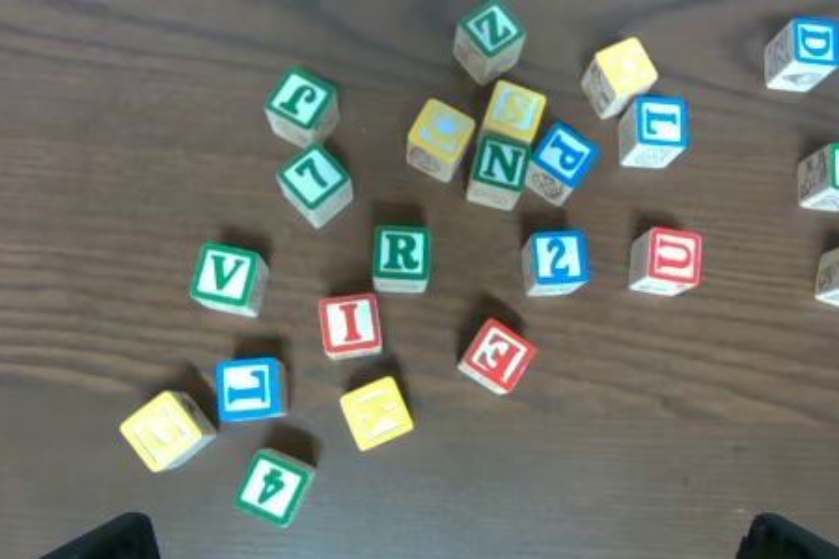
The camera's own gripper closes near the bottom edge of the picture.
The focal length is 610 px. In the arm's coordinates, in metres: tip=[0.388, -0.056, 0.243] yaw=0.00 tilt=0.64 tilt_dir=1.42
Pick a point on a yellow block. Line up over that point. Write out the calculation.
Yellow block: at (379, 422)
Going straight down, the gripper lands at: (393, 472)
Error right in the picture ~ -0.009 m
Error up in the picture ~ 0.027 m
Picture right, in the arm's axes = (cos(yaw), sin(yaw)) = (cos(0.00), sin(0.00)) = (1.000, 0.000)
Picture up, in the arm's axes = (-sin(yaw), cos(yaw)) = (0.000, 1.000)
Move = error right * picture right + error up * picture up = -0.009 * (1.000, 0.000) + 0.027 * (0.000, 1.000) = (-0.009, 0.027) m
Goal = tip + move = (0.388, -0.056) + (-0.009, 0.027) = (0.379, -0.029) m
Distance to move = sqrt((-0.009)**2 + 0.027**2) = 0.028 m
Already lined up (within 0.02 m)? 0.028 >= 0.02, so no
